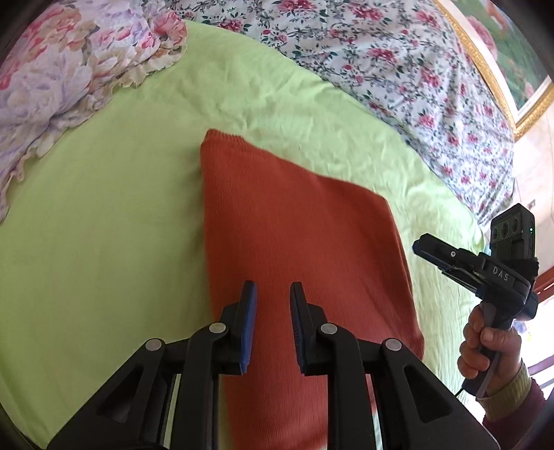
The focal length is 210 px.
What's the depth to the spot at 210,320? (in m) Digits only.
0.168
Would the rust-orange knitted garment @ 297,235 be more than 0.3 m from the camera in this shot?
no
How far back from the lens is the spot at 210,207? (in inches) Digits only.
6.9
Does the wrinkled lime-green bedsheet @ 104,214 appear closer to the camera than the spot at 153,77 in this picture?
yes
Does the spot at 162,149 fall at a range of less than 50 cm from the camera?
yes
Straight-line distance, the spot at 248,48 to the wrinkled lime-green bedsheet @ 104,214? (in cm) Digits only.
32.9
